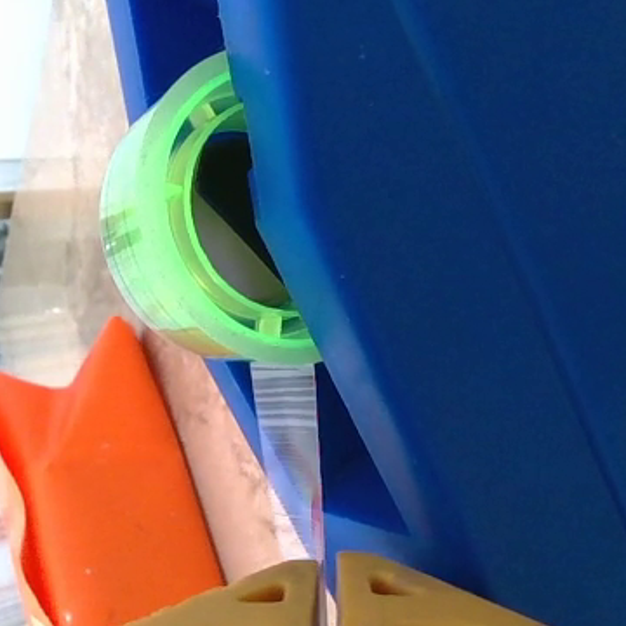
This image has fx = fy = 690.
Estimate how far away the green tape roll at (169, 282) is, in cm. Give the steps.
True span ≈ 3.2 cm
Opposite edges: (152, 108), (227, 356)
Apparent span = √((227 − 152)² + (356 − 108)²) = 259 px
Depth = focal length × true span ÷ apparent span = 690 × 3.2 ÷ 259 = 8.5 cm
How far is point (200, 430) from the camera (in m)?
0.303
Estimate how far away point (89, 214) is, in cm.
40.4
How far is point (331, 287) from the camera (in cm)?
7.6
